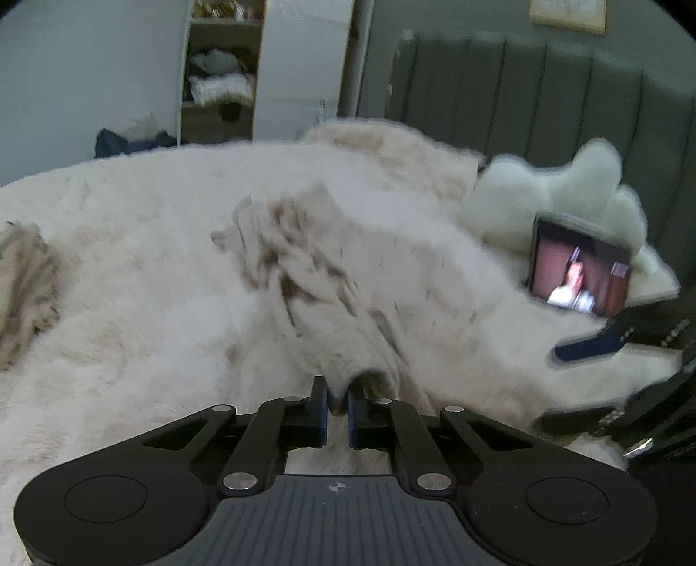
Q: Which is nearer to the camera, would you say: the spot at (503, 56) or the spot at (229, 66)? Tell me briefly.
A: The spot at (503, 56) sits closer.
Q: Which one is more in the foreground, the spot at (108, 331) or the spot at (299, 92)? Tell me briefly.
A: That's the spot at (108, 331).
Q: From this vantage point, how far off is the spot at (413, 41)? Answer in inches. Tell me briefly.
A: The spot at (413, 41) sits about 47.2 in away.
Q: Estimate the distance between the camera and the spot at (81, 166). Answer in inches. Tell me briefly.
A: About 31.2 in.
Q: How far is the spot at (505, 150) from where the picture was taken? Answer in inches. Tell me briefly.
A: The camera is 40.7 in from the spot at (505, 150).
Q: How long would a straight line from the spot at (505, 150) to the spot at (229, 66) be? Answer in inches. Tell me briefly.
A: The distance is about 65.2 in.
